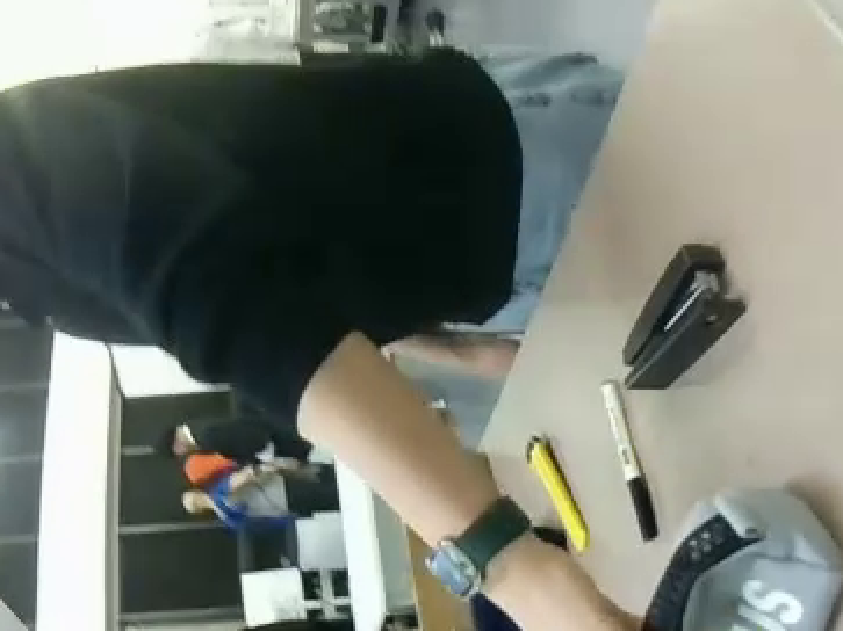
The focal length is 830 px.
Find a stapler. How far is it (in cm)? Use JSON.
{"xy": [688, 312], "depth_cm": 51.0}
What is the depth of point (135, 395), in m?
5.74
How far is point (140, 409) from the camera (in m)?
5.74
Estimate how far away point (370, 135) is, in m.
0.78
